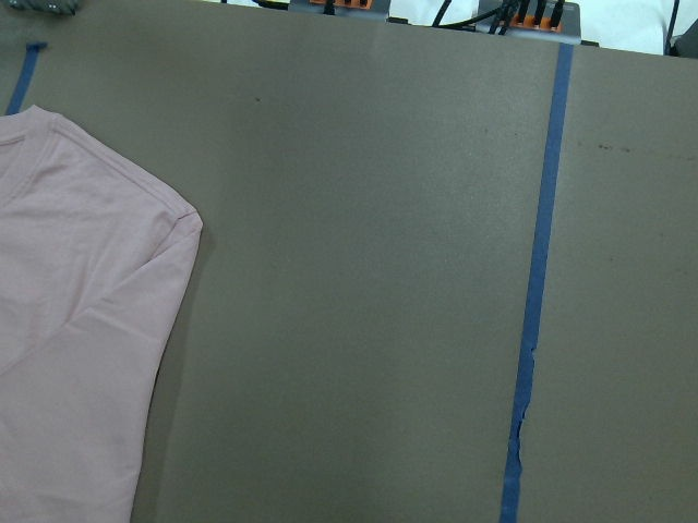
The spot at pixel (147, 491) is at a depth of 0.317 meters.
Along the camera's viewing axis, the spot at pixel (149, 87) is 0.382 meters out.
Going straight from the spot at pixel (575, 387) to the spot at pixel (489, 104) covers 0.202 meters.
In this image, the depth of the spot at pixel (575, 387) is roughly 0.315 meters.
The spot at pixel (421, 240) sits 0.342 meters from the camera.
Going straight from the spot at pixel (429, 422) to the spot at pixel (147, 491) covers 0.182 meters.
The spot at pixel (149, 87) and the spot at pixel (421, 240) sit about 0.236 meters from each other.
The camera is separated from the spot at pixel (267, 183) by 0.359 meters.
